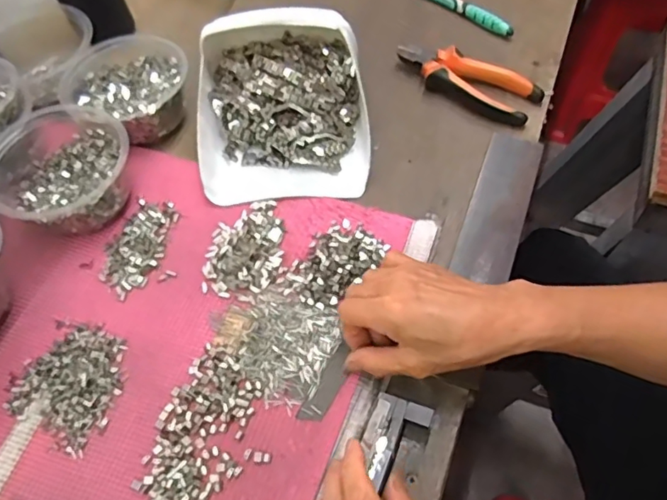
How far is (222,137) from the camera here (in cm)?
52.5

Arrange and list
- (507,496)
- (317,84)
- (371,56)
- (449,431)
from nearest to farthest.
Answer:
(449,431) → (317,84) → (371,56) → (507,496)

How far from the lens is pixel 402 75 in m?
0.572

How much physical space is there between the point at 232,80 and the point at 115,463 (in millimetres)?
344

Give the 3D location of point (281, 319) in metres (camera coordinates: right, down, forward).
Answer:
(-0.040, 0.054, 0.432)

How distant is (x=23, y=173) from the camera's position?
507mm

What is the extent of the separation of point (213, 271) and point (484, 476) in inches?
29.95

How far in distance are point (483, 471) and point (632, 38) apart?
111.4 centimetres

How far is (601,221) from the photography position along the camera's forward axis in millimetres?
1068

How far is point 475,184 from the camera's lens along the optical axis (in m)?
0.491

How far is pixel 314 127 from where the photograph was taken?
0.510 meters

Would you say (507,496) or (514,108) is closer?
(514,108)

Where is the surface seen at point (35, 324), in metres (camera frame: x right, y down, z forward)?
(-0.236, 0.059, 0.455)

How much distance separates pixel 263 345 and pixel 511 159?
0.277 m

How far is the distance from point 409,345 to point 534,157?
0.245 meters

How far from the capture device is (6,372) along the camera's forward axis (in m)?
0.435

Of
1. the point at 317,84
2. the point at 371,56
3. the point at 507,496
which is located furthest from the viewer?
the point at 507,496

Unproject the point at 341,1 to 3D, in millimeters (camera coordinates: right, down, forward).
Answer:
(10, -293, 650)

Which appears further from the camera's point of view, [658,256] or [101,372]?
[658,256]

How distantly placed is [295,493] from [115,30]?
519 mm

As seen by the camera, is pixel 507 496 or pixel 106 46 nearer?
pixel 106 46

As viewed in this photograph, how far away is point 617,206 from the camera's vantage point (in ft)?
4.107

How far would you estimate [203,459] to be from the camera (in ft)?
1.261
